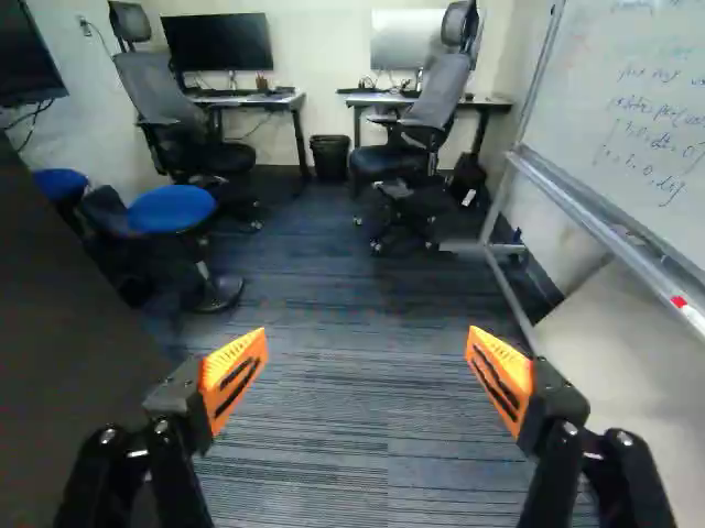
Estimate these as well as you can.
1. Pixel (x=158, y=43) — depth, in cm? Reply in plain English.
From the lens, pixel (x=158, y=43) is about 207cm away.
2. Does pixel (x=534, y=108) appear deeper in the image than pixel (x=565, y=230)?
No
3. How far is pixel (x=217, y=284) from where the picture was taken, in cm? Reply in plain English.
Pixel (x=217, y=284) lies at roughly 141cm from the camera.
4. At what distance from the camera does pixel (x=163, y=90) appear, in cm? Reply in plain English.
The depth of pixel (x=163, y=90) is 158cm.
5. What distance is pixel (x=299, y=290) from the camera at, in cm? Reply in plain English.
From the viewpoint of this photo, pixel (x=299, y=290) is 148cm away.
